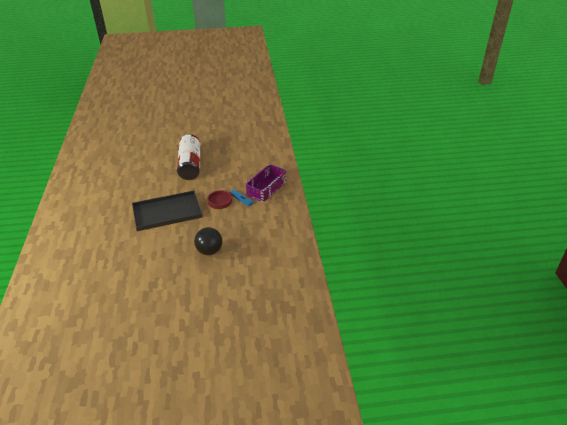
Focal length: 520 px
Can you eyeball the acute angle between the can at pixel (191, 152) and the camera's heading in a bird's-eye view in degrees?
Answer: roughly 5°
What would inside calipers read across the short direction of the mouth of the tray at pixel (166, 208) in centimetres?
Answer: roughly 8.6 centimeters
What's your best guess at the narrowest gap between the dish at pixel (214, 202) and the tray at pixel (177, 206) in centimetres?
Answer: roughly 2.1 centimeters
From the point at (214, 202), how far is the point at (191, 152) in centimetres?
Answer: roughly 15.6 centimeters
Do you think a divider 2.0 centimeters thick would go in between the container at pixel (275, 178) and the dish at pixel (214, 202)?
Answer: yes
